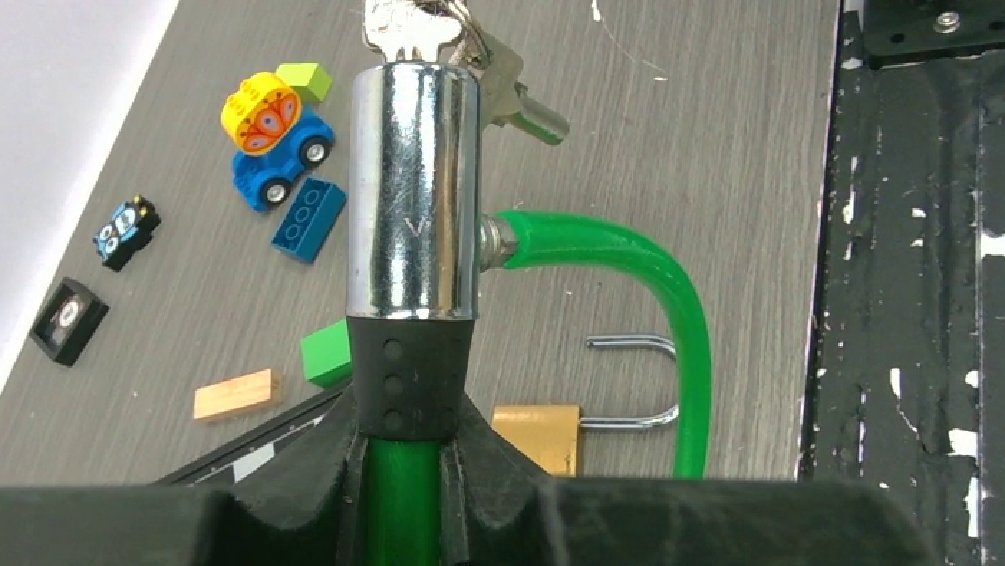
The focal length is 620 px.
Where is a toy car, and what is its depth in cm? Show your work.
Position in the image: (125, 234)
Edge pixels: (100, 257), (153, 204)
Apparent span = √((153 - 100)² + (257 - 204)²) = 75 px
True span ≈ 7.4 cm
Distance = focal length × true span / apparent span = 620 × 7.4 / 75 = 61.2 cm
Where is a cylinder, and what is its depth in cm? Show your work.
Position in the image: (412, 198)
Edge pixels: (412, 317), (415, 62)
Apparent span = √((415 - 412)² + (317 - 62)²) = 255 px
True span ≈ 3.8 cm
Distance = focal length × true span / apparent span = 620 × 3.8 / 255 = 9.2 cm
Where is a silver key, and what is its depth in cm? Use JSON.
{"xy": [412, 30], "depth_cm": 10.0}
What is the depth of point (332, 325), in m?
0.418
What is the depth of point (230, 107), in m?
0.495
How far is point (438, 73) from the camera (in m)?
0.092
